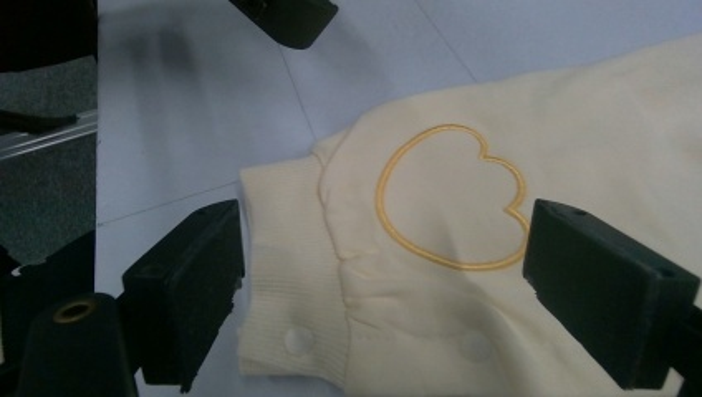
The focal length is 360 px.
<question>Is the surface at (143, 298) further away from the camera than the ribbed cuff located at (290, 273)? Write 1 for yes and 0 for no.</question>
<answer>0</answer>
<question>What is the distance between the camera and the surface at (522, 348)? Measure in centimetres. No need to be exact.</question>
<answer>11 centimetres</answer>
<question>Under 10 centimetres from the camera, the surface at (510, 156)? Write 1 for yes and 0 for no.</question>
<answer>0</answer>
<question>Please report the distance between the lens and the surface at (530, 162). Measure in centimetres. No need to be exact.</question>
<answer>14 centimetres</answer>
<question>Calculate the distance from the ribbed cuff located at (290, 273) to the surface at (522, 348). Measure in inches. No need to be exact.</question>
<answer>3 inches</answer>
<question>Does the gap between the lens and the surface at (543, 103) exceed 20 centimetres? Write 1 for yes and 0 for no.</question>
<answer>0</answer>
